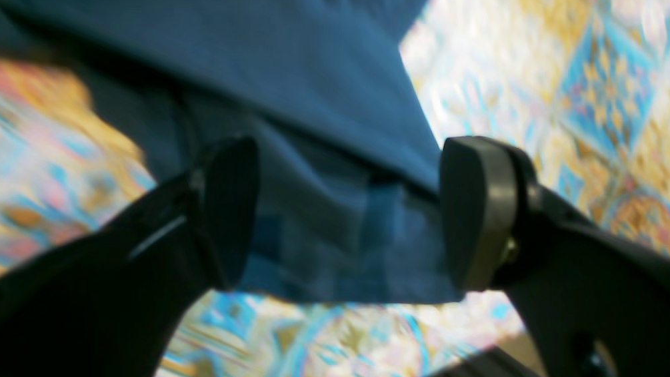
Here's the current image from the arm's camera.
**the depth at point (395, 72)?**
22.4 centimeters

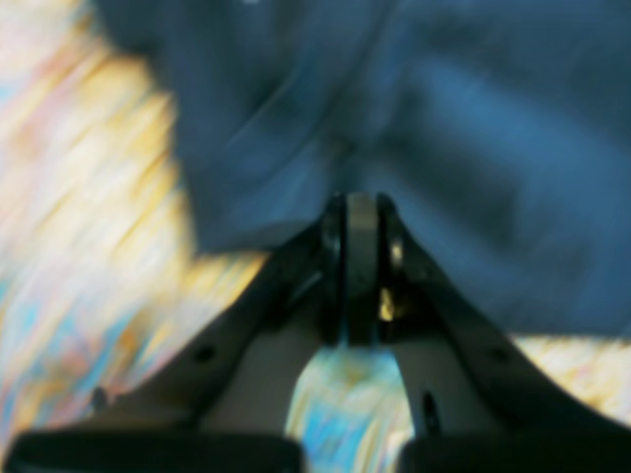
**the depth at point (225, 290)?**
15.3 centimeters

